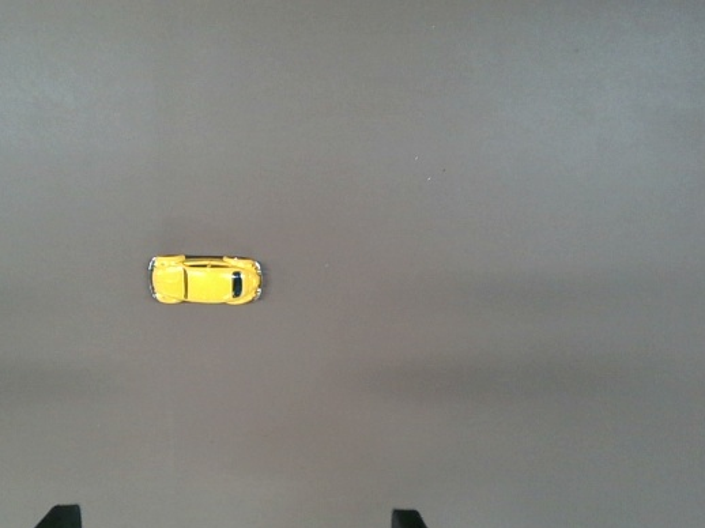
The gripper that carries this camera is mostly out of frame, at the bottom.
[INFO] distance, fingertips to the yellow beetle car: 35.8 cm.
